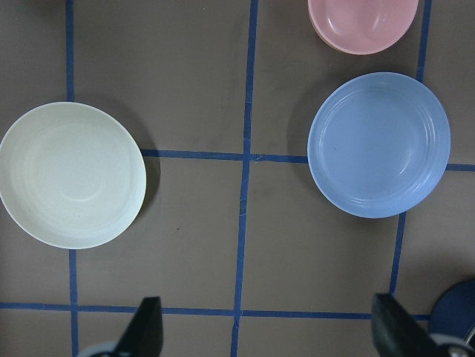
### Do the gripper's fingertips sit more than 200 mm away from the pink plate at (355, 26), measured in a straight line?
Yes

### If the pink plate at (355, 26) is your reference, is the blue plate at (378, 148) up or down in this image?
down

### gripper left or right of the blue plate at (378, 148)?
left

